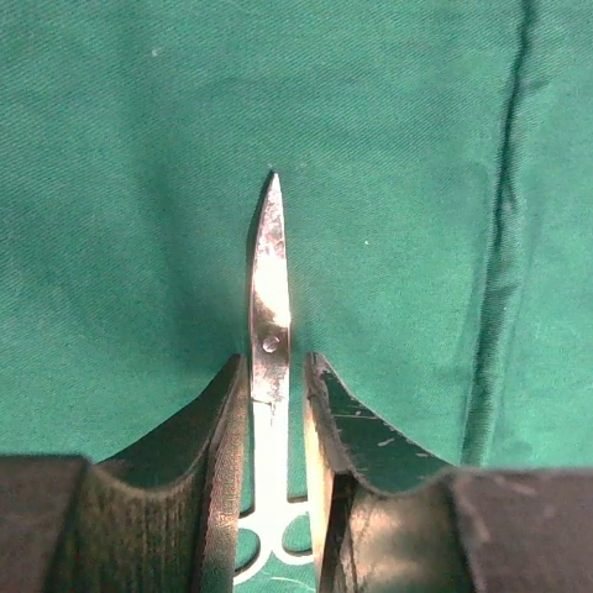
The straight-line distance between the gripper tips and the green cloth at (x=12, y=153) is 0.083 m.
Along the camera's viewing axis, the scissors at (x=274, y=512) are 0.174 m out.
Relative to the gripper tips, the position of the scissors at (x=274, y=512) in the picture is lower.
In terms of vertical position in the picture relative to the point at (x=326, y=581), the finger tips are further up.
